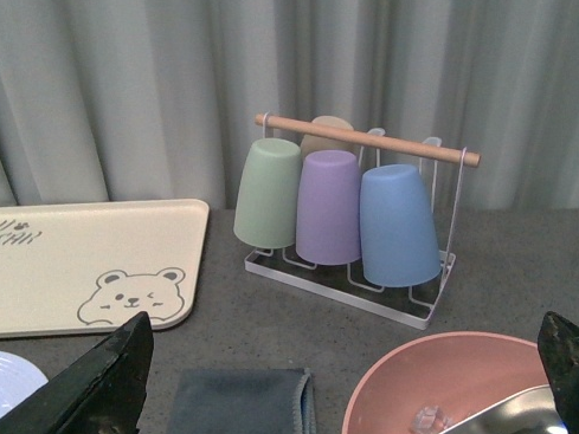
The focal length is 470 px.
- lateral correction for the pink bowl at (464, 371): Right
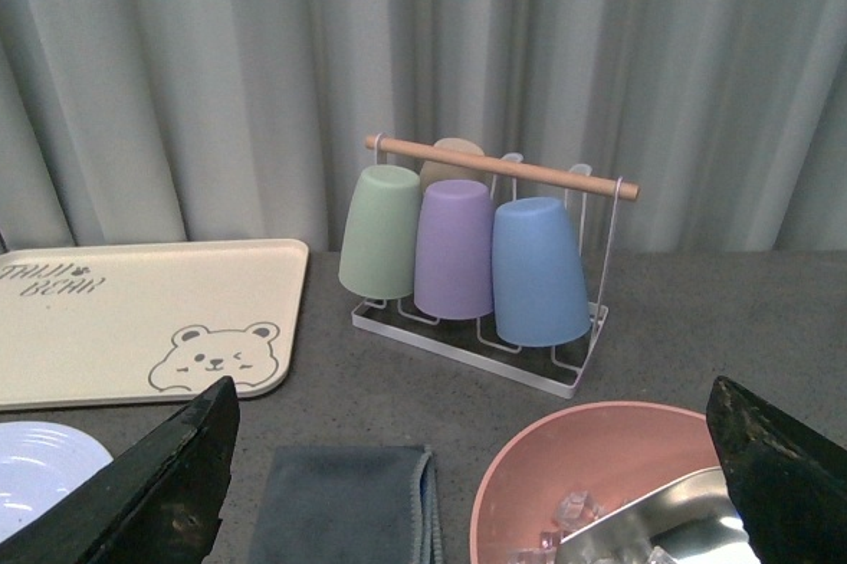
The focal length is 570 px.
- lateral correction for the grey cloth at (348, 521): Left
